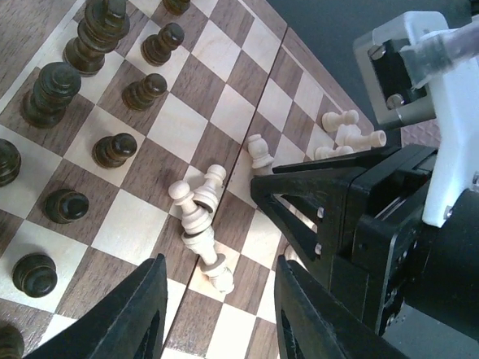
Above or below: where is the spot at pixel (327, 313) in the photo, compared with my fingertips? below
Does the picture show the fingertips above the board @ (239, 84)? no
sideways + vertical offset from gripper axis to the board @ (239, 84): right by 0.010 m, up by 0.028 m
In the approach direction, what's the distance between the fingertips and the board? 0.144 m
